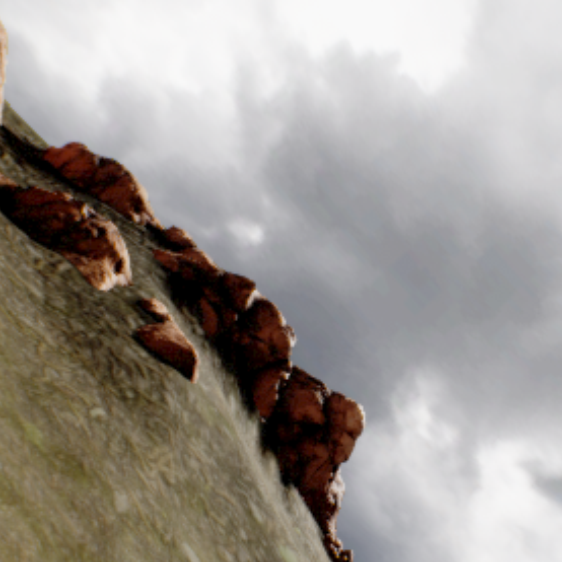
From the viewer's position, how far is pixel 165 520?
19.3 m

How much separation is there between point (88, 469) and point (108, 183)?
98.7ft

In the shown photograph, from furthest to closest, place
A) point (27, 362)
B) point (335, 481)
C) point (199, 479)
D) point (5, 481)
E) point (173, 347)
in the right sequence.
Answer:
point (335, 481) → point (173, 347) → point (199, 479) → point (27, 362) → point (5, 481)

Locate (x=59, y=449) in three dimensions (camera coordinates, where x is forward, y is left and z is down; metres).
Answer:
(16.80, 5.34, 4.29)

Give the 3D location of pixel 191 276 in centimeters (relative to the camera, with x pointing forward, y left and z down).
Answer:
(3894, 482, 6)

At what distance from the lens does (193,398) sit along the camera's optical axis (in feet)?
90.8

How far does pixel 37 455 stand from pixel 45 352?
243 inches

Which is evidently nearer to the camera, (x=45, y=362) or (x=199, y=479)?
(x=45, y=362)

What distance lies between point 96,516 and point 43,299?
36.7ft

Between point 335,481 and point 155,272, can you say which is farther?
point 335,481

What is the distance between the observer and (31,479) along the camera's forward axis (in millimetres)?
14191

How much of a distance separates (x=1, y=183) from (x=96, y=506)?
20.2 meters

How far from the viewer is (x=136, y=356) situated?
26.2 metres

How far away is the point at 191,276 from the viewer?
38940 millimetres

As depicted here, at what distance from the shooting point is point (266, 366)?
3979 cm

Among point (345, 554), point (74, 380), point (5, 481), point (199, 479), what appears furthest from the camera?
point (345, 554)

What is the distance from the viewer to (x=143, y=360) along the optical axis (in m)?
26.3

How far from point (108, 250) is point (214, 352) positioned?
763 centimetres

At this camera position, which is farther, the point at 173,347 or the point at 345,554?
the point at 345,554

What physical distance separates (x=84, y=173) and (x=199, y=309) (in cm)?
1312

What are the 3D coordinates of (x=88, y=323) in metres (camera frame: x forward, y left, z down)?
(25.74, 6.94, 1.80)

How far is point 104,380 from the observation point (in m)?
23.3

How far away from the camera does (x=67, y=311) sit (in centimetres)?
2548
